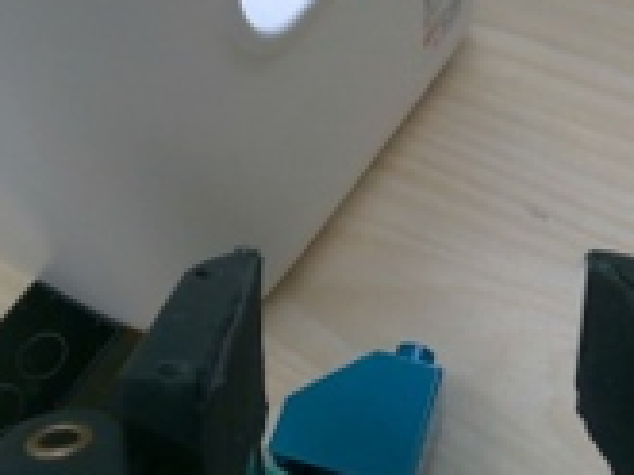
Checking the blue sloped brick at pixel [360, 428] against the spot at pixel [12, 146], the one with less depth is the spot at pixel [12, 146].
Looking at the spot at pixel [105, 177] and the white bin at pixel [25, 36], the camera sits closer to the white bin at pixel [25, 36].
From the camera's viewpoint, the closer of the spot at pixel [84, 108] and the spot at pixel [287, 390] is the spot at pixel [84, 108].
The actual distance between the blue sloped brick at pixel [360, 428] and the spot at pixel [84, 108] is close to nine centimetres.
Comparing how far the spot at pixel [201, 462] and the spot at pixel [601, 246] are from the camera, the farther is the spot at pixel [601, 246].
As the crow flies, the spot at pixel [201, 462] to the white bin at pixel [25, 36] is seven centimetres.
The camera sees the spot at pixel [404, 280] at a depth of twenty-one centimetres.
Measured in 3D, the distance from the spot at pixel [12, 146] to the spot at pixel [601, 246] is sixteen centimetres.
